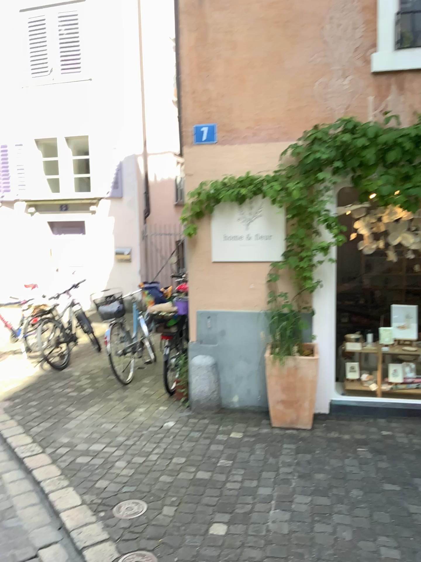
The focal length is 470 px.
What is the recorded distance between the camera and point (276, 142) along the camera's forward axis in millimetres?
3930

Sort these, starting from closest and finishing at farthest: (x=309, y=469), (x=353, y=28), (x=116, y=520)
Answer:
(x=116, y=520)
(x=309, y=469)
(x=353, y=28)

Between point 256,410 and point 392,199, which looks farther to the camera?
point 256,410

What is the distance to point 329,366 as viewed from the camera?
4.18 metres

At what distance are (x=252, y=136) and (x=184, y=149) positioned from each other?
1.98 feet

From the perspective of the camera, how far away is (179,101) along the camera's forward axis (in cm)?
405

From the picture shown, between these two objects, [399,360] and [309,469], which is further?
[399,360]

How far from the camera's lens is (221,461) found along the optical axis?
3.23 meters

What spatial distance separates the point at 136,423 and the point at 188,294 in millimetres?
1215

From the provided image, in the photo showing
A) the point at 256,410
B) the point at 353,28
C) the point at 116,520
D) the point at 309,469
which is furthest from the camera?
the point at 256,410

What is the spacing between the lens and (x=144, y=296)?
462 cm

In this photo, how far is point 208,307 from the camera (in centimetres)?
425

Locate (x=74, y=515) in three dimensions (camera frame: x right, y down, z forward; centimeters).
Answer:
(-76, 131, 260)

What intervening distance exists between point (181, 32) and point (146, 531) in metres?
3.70

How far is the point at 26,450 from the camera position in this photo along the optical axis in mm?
3492

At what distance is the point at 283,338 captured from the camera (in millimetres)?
3725

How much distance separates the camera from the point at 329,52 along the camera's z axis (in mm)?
3746

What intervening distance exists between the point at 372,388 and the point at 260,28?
3317 millimetres

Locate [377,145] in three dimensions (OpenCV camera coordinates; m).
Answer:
(1.30, -1.05, 3.67)

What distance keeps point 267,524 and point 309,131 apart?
2.84 meters

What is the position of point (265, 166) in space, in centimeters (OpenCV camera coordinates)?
(46, -96, 399)

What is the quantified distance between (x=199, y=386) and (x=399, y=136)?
267 cm

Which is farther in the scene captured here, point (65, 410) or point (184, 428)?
point (65, 410)
